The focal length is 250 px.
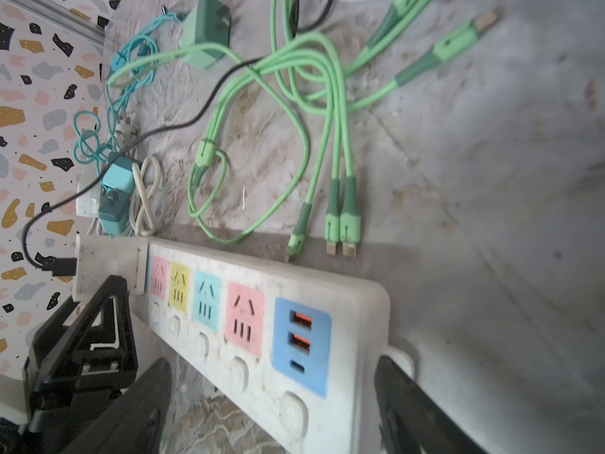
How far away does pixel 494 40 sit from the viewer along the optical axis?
0.110 meters

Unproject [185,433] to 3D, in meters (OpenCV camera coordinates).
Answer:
(-0.114, 0.186, 0.234)

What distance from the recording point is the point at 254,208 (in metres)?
0.191

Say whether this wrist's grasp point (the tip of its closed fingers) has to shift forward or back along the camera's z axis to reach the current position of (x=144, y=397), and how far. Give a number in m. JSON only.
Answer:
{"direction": "back", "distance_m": 0.024}

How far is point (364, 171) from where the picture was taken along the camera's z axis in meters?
0.139

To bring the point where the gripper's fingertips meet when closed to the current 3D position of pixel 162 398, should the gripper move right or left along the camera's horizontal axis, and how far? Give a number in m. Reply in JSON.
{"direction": "left", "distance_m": 0.038}

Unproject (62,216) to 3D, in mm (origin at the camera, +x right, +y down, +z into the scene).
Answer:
(-623, -25, 589)

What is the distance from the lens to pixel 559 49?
9.9cm

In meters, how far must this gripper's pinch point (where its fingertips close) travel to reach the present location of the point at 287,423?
0.044

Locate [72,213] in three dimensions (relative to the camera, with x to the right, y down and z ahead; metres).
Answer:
(-0.610, -0.034, 0.603)

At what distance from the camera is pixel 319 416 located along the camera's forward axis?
11.2 cm

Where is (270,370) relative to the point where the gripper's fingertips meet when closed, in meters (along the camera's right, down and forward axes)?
(-0.006, 0.019, 0.035)

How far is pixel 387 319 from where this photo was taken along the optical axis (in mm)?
119

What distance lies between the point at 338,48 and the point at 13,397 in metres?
0.319

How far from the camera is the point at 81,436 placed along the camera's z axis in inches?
2.22

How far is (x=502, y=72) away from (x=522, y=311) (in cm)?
8.4

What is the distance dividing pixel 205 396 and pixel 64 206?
2.222 feet

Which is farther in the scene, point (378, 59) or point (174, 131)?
point (174, 131)

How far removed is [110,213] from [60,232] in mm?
468

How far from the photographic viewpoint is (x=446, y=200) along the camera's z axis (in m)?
0.116

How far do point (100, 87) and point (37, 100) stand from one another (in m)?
0.144

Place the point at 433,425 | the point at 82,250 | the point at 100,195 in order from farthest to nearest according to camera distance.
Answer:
the point at 100,195 → the point at 82,250 → the point at 433,425

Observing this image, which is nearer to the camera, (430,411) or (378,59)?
(430,411)

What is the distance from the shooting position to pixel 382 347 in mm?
115

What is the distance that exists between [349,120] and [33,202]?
79.0 cm

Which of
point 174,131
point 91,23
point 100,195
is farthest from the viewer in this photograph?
point 91,23
